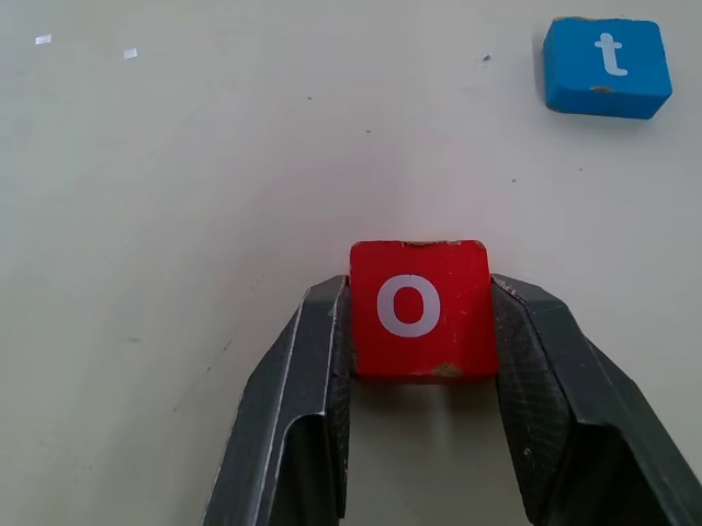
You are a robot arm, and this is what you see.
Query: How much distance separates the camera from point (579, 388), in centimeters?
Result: 6.2cm.
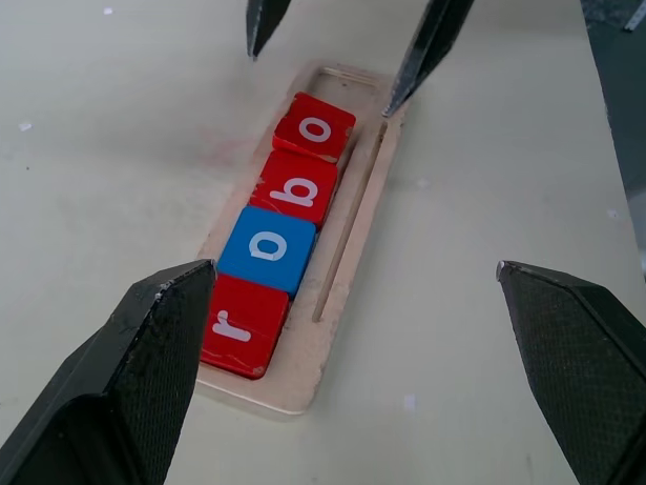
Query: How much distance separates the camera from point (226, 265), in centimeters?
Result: 15.2cm.
